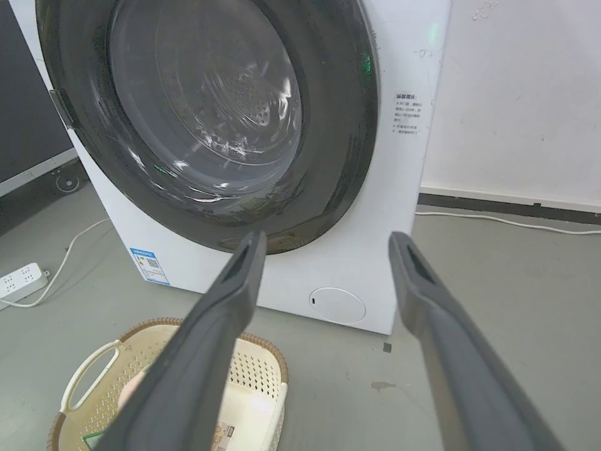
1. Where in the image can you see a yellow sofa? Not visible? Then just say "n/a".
n/a
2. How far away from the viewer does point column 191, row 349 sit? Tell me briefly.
70 mm, roughly.
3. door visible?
Yes
